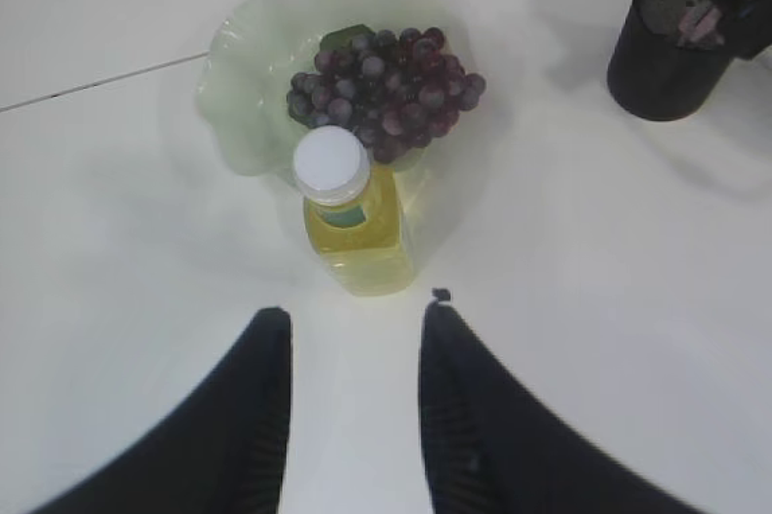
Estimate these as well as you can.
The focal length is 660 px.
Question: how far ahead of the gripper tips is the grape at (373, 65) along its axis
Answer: 413 mm.

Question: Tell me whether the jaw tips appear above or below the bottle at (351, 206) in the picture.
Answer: Below.

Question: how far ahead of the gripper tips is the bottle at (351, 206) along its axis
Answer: 243 mm.

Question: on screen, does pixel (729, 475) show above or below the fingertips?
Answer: Below.

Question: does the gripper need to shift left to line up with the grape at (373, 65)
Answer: No.

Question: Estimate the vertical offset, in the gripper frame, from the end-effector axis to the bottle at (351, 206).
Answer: Down: 72 mm.

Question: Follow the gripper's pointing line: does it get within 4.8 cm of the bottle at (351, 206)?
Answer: No.

